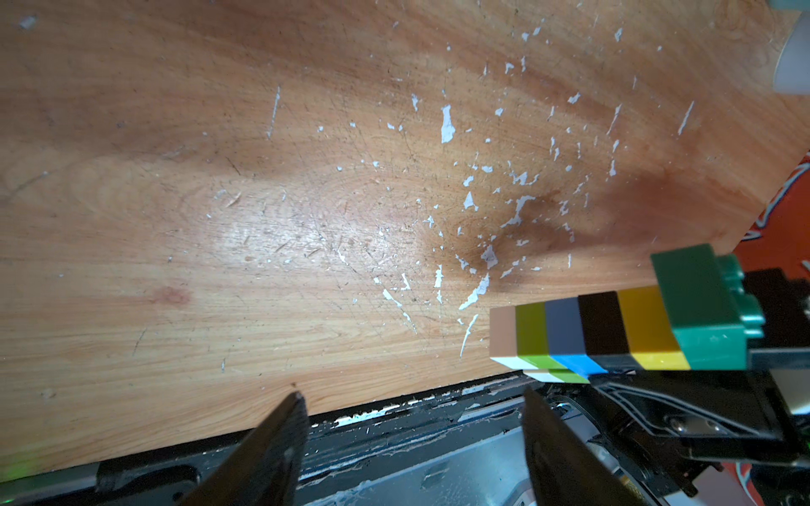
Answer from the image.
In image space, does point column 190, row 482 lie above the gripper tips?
No.

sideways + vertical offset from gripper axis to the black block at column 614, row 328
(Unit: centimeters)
Shift 11.7 cm to the right and 2.5 cm down.

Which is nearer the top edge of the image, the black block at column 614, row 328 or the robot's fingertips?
The black block at column 614, row 328 is nearer the top of the image than the robot's fingertips.

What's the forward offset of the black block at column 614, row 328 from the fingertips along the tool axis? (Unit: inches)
I'd say 2.5 in.

